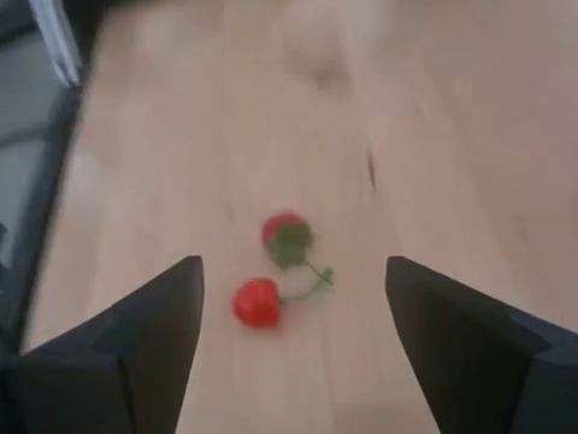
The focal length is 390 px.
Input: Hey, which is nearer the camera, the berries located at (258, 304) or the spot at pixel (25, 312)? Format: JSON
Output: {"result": "berries located at (258, 304)"}
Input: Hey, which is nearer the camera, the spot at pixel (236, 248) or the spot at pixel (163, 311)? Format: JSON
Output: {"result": "spot at pixel (163, 311)"}
